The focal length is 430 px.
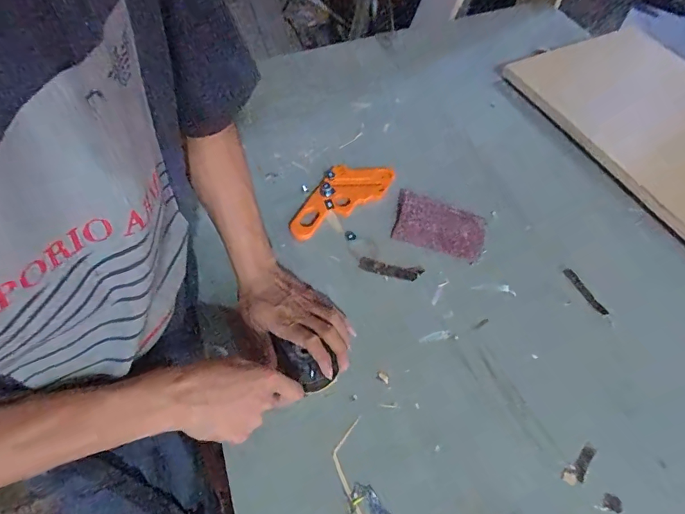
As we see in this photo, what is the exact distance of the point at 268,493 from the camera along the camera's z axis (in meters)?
0.413

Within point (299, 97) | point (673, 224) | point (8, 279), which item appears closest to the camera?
point (8, 279)

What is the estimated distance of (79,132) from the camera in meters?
0.237

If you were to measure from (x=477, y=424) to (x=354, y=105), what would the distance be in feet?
2.019

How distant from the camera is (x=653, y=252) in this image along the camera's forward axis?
60.5 cm

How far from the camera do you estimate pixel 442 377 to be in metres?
0.495

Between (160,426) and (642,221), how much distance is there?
0.681 m

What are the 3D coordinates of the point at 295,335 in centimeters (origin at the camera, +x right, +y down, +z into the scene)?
(-5.3, 8.8, 47.7)

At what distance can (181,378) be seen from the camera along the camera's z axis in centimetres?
37.3

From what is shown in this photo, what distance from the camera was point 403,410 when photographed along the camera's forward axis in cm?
47.1

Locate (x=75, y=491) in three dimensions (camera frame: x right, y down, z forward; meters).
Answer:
(-0.715, 0.626, 1.114)

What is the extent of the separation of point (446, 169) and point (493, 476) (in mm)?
536

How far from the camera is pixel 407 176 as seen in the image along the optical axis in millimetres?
855

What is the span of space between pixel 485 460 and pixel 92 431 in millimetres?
372

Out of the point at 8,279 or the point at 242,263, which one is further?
the point at 242,263

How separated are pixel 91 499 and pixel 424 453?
1.100m

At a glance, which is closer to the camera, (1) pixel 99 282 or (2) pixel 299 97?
(1) pixel 99 282

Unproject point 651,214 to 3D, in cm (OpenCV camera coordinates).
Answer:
(44.4, -6.1, 63.2)

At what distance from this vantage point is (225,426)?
38.0cm

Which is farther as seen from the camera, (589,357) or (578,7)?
(578,7)

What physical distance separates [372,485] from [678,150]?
86.5cm

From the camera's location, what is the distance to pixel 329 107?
0.819 m

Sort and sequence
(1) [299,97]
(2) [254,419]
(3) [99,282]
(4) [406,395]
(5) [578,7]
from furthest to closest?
1. (5) [578,7]
2. (1) [299,97]
3. (4) [406,395]
4. (2) [254,419]
5. (3) [99,282]
